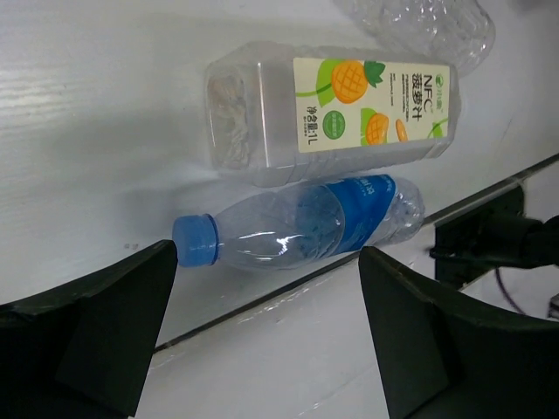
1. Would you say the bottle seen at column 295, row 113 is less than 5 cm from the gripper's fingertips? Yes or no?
No
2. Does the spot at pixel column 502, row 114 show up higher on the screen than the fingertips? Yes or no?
Yes
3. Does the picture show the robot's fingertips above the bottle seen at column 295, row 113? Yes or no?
No
